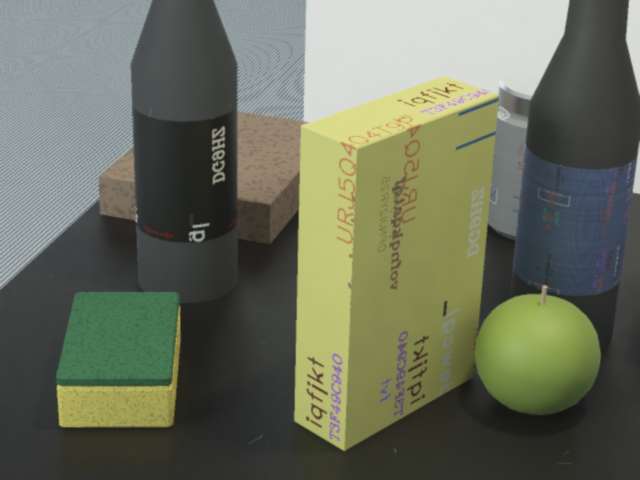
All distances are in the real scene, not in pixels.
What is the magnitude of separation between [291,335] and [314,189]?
16.4 centimetres

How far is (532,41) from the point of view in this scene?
1.32 meters

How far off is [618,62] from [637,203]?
26.6 cm

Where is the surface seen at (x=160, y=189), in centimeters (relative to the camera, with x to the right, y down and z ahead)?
(-9.0, -2.9, 79.0)

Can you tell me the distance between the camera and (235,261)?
834mm

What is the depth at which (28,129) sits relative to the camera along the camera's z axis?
3177mm

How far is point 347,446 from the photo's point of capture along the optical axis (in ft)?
2.27

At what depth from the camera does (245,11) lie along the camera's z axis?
4005 millimetres

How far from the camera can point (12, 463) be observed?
0.68 metres

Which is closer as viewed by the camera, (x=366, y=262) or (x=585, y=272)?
(x=366, y=262)

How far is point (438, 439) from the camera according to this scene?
0.70 m

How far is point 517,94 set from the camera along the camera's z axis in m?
0.86

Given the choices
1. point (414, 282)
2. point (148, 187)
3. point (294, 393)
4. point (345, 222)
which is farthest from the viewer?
point (148, 187)

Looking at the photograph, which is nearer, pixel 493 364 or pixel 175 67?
pixel 493 364

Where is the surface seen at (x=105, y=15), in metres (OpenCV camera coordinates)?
(-0.606, -0.635, 3.938)

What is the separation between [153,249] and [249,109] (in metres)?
2.54

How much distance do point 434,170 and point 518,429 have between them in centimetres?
14.6
